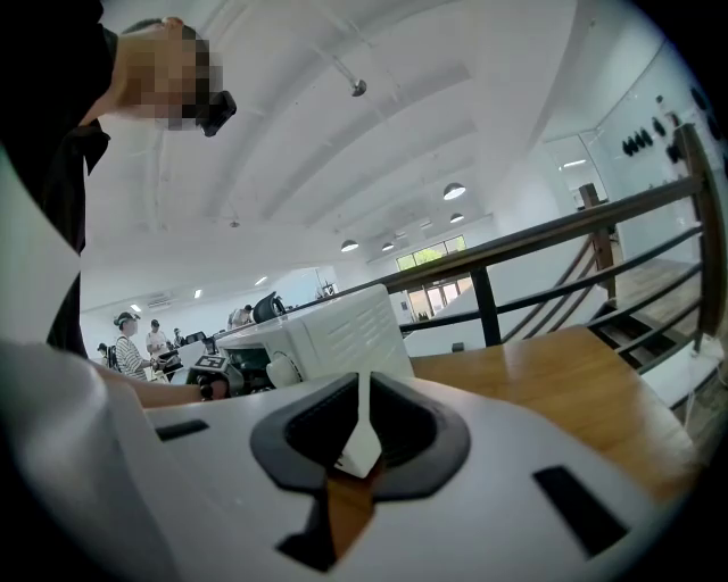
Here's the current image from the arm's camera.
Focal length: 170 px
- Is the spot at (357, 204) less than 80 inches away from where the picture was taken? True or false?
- false
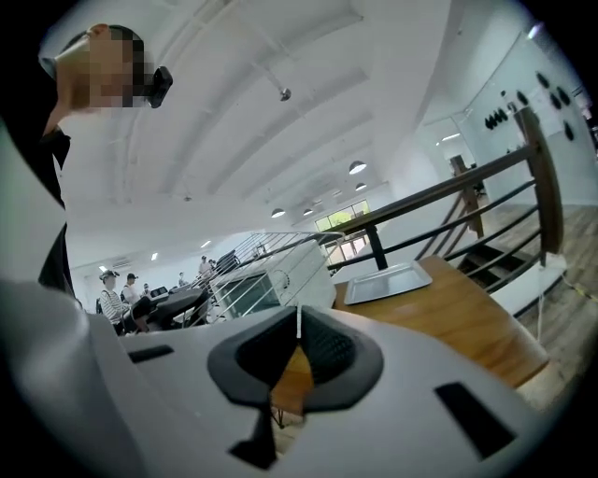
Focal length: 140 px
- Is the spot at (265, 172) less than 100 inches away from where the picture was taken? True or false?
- false
